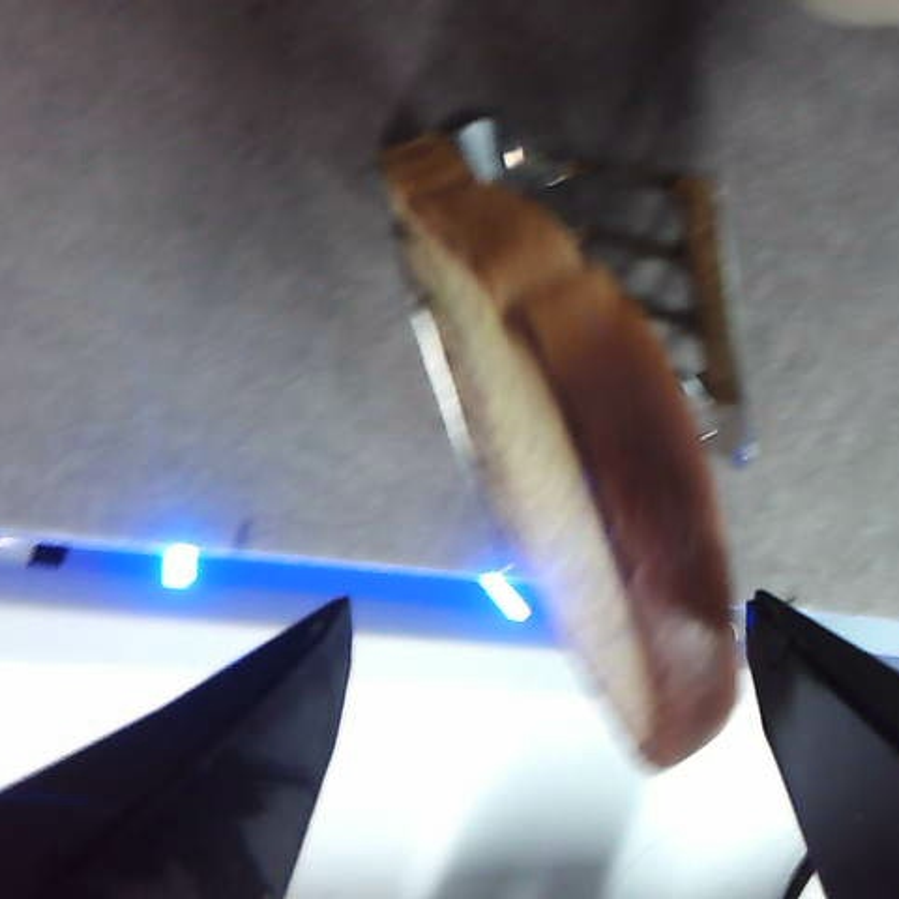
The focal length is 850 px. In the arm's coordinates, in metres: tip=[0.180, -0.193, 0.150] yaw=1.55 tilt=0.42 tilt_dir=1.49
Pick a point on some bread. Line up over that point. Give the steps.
Bread: at (574, 450)
Spot straight below the gripper: (351, 387)
Offset right in the image ≈ 0.014 m
Offset up in the image ≈ 0.021 m (measured parallel to the ground, though from here the point appears below the landing spot)
Image right, in the arm's axes = (cos(yaw), sin(yaw)) = (cos(1.55), sin(1.55)) = (0.021, 1.000)
Image up, in the arm's axes = (-sin(yaw), cos(yaw)) = (-1.000, 0.021)
Move = offset right × image right + offset up × image up = 0.014 × (0.021, 1.000) + 0.021 × (-1.000, 0.021) = (-0.021, 0.014) m
Target = tip + move = (0.180, -0.193) + (-0.021, 0.014) = (0.159, -0.179) m
Distance to move = √((-0.021)² + 0.014²) = 0.025 m
Lined up already (within 0.02 m)? 0.025 ≥ 0.02, so no
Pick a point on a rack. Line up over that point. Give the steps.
Rack: at (699, 281)
Spot straight below the gripper: (351, 387)
Offset right in the image ≈ 0.113 m
Offset up in the image ≈ 0.021 m
Image right, in the arm's axes = (cos(yaw), sin(yaw)) = (cos(1.55), sin(1.55)) = (0.021, 1.000)
Image up, in the arm's axes = (-sin(yaw), cos(yaw)) = (-1.000, 0.021)
Move = offset right × image right + offset up × image up = 0.113 × (0.021, 1.000) + 0.021 × (-1.000, 0.021) = (-0.019, 0.113) m
Target = tip + move = (0.180, -0.193) + (-0.019, 0.113) = (0.161, -0.080) m
Distance to move = √((-0.019)² + 0.113²) = 0.115 m
Lined up already (within 0.02 m)? 0.115 ≥ 0.02, so no
